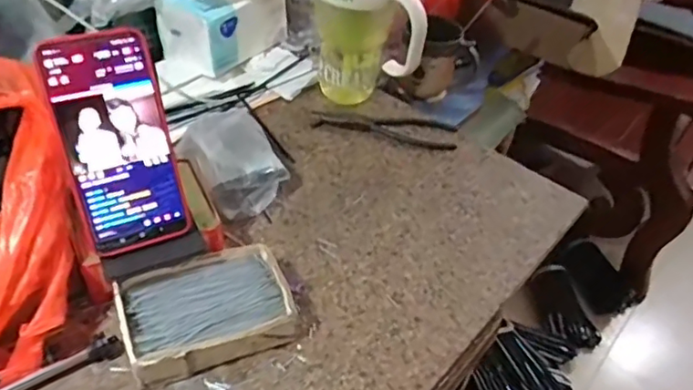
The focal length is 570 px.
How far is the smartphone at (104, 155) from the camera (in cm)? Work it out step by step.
Edge pixels: (86, 33), (148, 245)
Real size parallel to the image plane ~ 16.8 cm
Apparent size = sqrt((148 - 86)**2 + (245 - 33)**2) = 221 px
Depth = focal length * real size / apparent size = 570 * 16.8 / 221 = 43.3 cm
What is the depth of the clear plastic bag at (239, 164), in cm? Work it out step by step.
Edge pixels: (200, 117), (266, 208)
Real size parallel to the image plane ~ 11.7 cm
Apparent size = sqrt((266 - 200)**2 + (208 - 117)**2) = 112 px
Depth = focal length * real size / apparent size = 570 * 11.7 / 112 = 59.5 cm
